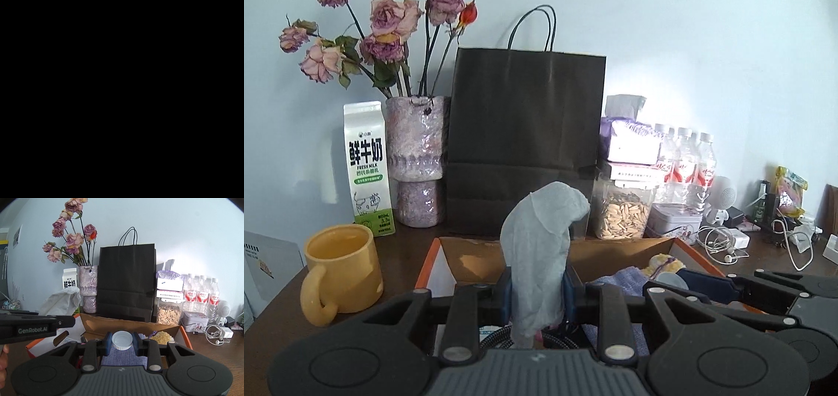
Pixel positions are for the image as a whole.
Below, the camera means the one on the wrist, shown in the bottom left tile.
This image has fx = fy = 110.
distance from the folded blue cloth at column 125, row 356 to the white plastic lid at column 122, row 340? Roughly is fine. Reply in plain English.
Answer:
Around 8 cm, point to point.
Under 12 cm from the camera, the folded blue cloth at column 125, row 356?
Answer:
No
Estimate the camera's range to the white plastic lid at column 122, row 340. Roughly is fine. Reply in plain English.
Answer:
Approximately 14 cm.
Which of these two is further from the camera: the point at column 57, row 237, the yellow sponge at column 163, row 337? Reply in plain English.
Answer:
The more distant is the point at column 57, row 237.
